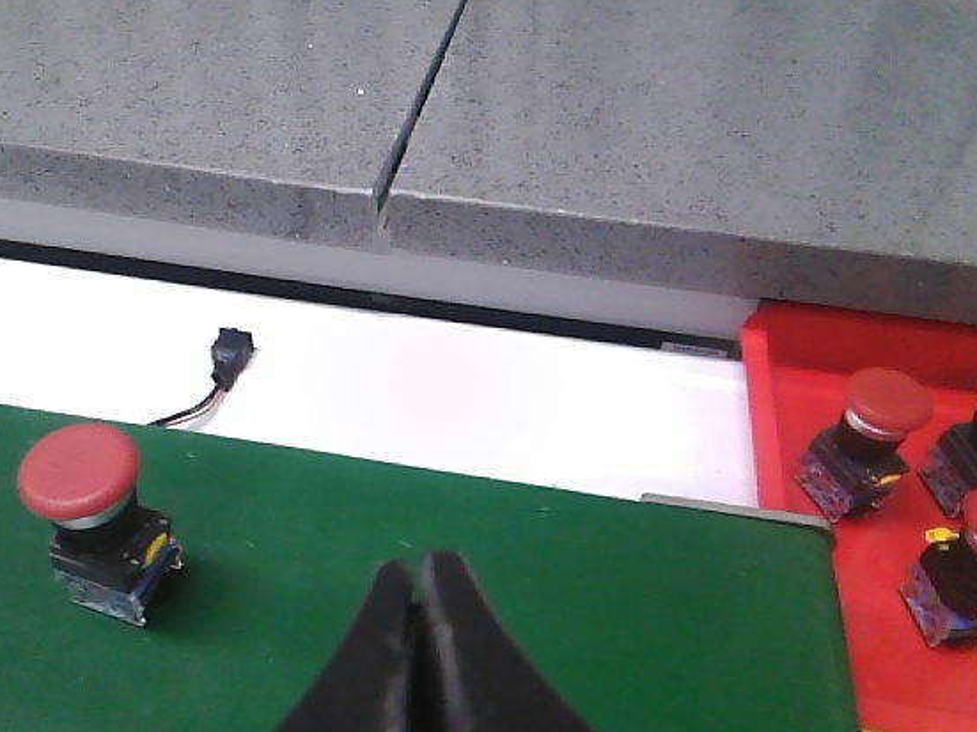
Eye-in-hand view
**In a selfie-style mirrored version of this photo, is the red tray at (922, 692) on the left side?**
yes

**Which way does the red button at (80, 470) travel if it's shoved inward, toward the photo's middle, left or right?**
right

